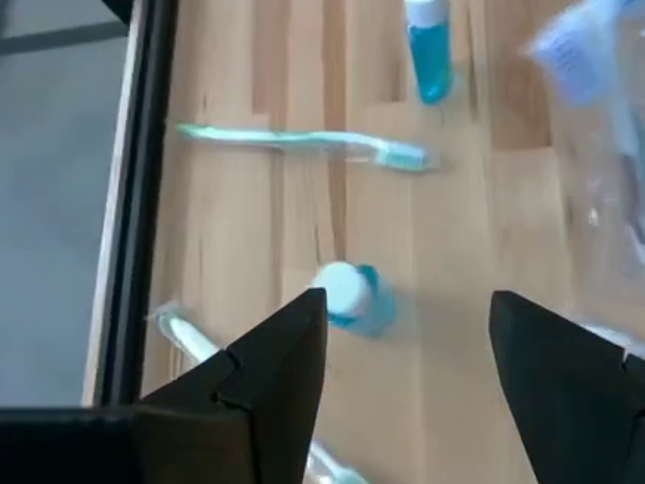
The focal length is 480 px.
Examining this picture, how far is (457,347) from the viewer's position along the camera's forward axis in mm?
275

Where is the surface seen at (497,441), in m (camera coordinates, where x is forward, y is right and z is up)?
(0.256, 0.097, -0.110)

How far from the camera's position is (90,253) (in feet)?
4.56

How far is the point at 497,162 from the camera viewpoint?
29.4 cm

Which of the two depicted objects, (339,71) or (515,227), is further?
(339,71)

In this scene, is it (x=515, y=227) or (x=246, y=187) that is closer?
(x=515, y=227)

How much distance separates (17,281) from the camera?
1.44 metres

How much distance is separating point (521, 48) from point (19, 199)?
5.199 ft

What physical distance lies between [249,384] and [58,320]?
58.43 inches

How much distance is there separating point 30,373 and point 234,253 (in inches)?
50.81

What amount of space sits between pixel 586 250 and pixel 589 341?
22.0 centimetres

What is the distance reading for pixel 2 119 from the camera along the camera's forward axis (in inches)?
63.27

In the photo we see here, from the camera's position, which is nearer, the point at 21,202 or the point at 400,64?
the point at 400,64

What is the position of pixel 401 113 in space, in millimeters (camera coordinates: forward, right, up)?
(321, 54, 88)

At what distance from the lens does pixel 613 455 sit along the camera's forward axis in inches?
2.37

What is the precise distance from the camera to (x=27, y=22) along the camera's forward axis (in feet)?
5.53

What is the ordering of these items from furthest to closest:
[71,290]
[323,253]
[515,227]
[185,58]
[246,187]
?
[71,290] → [185,58] → [246,187] → [323,253] → [515,227]

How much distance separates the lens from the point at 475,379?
10.53 inches

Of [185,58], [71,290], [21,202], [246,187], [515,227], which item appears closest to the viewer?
[515,227]

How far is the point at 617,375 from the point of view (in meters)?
0.06

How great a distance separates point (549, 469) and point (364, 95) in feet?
0.96

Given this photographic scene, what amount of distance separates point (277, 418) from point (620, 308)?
0.832ft

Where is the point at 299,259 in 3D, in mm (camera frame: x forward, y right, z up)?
(317, -14, -11)
